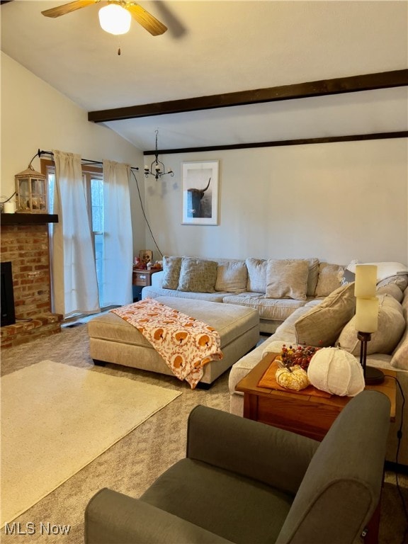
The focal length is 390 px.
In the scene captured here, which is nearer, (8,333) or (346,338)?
(346,338)

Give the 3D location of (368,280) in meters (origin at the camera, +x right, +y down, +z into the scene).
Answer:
(0.73, 0.04, 1.75)

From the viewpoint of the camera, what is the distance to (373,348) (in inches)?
85.6

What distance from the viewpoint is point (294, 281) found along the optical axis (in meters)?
4.60

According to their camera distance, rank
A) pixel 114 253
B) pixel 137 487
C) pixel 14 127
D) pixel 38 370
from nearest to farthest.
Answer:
1. pixel 137 487
2. pixel 38 370
3. pixel 14 127
4. pixel 114 253

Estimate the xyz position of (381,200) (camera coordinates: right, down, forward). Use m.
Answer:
(2.13, -0.85, 4.70)

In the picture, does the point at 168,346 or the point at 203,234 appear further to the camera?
the point at 203,234

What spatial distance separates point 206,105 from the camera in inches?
167

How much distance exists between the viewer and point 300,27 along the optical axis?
3.09 meters

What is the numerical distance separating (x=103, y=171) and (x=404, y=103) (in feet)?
11.9

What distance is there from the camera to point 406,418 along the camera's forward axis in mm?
1947

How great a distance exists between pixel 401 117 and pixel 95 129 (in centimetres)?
368

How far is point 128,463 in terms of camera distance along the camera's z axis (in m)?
2.21

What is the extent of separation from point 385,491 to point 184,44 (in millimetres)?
3628

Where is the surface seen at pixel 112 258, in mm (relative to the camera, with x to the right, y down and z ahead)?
(-1286, -195, 5543)

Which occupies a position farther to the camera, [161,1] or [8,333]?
[8,333]

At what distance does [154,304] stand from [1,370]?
1.47 metres

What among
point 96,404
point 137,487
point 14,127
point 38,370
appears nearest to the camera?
point 137,487

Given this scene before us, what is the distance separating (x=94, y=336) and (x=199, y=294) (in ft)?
5.49

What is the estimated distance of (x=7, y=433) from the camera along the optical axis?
248cm

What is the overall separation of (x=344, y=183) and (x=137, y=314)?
121 inches

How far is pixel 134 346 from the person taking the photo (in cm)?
336

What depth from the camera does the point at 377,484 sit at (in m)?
0.83
